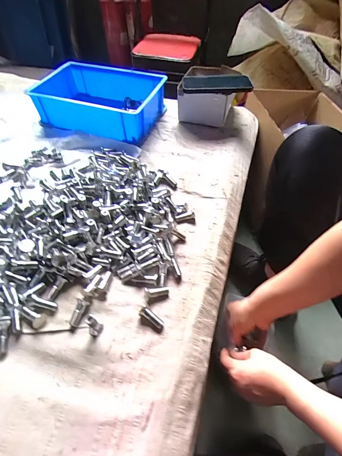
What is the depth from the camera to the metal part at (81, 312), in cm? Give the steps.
Edges: (86, 297), (72, 330)
True size across the view ≈ 4.9 cm
Apparent size = √((86 - 72)² + (330 - 297)²) = 36 px
Focal length ≈ 260 px
Distance = focal length · true size / apparent size = 260 · 4.9 / 36 = 35.4 cm
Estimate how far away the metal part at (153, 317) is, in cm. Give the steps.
Edges: (140, 309), (163, 326)
True size across the view ≈ 3.8 cm
Apparent size = √((163 - 140)² + (326 - 309)²) = 29 px
Distance = focal length · true size / apparent size = 260 · 3.8 / 29 = 34.1 cm
